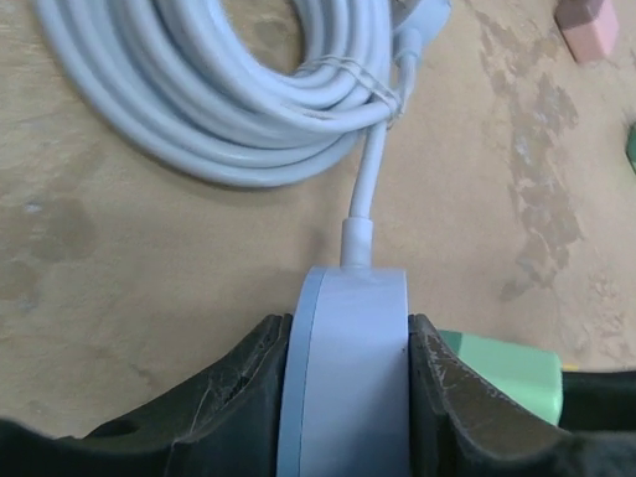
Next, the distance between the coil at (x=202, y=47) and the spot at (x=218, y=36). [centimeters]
0.5
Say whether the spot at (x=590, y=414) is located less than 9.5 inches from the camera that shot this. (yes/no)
yes
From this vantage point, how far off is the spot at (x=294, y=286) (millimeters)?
210
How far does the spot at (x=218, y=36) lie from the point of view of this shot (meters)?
0.152
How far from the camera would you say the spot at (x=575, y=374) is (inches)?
6.7
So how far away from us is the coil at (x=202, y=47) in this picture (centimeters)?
15.1
